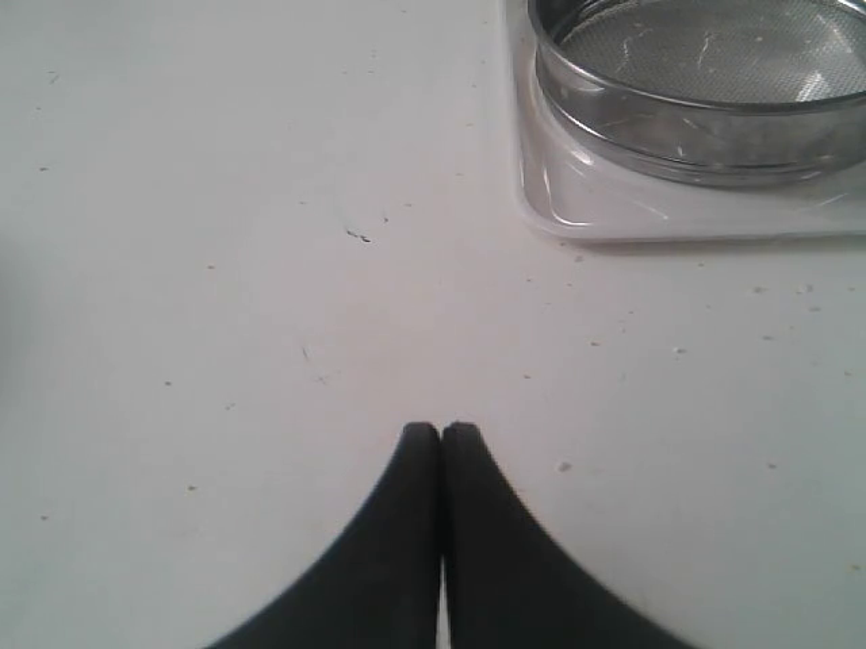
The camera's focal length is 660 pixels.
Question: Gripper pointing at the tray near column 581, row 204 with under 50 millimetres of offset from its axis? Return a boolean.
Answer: false

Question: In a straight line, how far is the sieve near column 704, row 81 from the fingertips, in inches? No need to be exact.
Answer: about 13 inches

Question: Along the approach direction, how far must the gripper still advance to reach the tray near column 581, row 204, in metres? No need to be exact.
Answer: about 0.21 metres

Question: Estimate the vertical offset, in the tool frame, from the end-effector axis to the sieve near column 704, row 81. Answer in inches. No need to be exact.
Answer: up 2 inches

